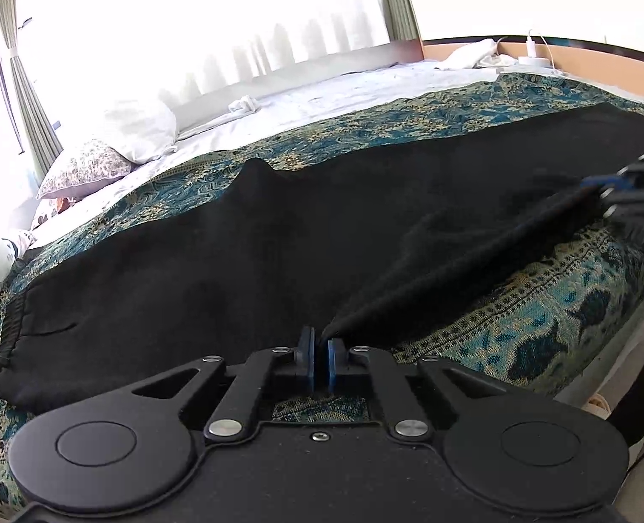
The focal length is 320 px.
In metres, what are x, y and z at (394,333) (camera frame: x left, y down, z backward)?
(-0.035, 0.035, -0.148)

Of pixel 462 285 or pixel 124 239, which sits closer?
pixel 462 285

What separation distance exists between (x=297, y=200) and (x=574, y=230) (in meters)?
0.23

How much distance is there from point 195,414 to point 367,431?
0.04m

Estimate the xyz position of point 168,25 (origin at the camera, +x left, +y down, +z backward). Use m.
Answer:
(0.828, -1.271, -1.202)

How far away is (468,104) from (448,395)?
0.61m

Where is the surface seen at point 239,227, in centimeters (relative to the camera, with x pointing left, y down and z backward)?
(7.0, -2.9, -26.3)

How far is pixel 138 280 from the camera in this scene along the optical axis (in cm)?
24.3

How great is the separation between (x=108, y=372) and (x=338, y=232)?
19.6 cm

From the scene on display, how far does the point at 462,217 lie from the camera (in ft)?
0.70

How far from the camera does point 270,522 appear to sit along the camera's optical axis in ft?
0.12

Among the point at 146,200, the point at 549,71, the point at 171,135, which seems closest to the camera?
the point at 146,200

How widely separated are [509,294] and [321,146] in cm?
39.0

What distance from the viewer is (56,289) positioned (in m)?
0.24

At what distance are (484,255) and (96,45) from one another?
203.4cm

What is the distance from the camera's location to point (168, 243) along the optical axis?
276 millimetres

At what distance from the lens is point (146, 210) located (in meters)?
0.47

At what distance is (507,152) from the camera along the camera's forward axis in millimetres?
273

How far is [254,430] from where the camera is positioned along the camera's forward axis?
0.198ft

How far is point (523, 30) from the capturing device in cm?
76.7

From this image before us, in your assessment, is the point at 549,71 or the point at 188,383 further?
the point at 549,71

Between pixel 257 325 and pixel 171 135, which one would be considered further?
pixel 171 135

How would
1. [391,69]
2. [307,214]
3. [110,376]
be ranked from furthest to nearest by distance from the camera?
[391,69]
[307,214]
[110,376]
